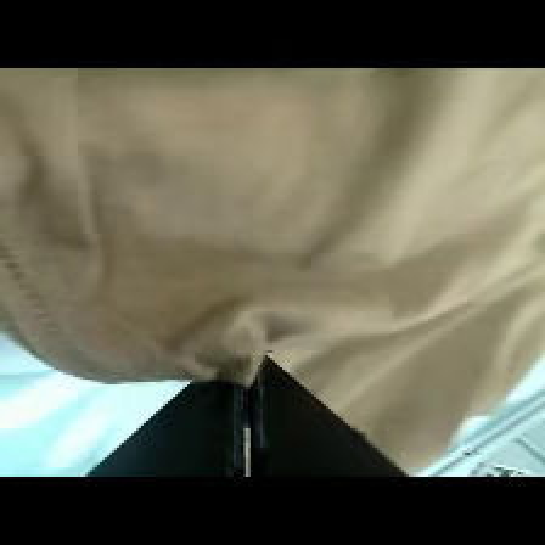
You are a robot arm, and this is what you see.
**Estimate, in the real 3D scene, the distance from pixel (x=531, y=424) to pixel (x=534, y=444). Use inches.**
about 0.6 in

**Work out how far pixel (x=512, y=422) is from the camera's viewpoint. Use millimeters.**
about 424 mm

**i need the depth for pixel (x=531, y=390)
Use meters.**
about 0.417 m

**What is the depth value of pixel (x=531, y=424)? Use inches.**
about 16.9 in

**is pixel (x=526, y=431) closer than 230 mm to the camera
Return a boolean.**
false

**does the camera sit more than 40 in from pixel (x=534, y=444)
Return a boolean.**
false

